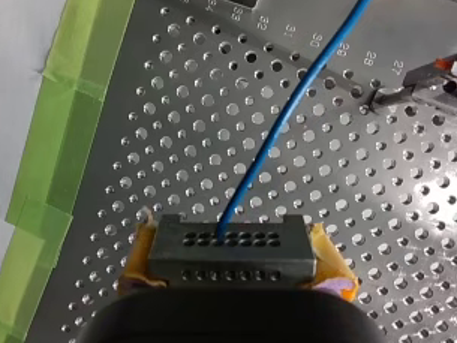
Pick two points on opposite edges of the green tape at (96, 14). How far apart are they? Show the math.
True size ≈ 4.7 cm
Edge pixels: (25, 153), (82, 170)
Size in the image = √((82 − 25)² + (170 − 153)²) = 59 px
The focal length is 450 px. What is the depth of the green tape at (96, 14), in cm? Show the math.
Depth = focal length × true size ÷ size in the image = 450 × 4.7 ÷ 59 = 35.8 cm
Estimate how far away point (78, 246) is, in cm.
35.8
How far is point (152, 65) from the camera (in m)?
0.338
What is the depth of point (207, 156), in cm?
34.0
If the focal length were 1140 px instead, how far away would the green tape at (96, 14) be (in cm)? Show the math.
Depth = focal length × true size ÷ size in the image = 1140 × 4.7 ÷ 59 = 90.8 cm
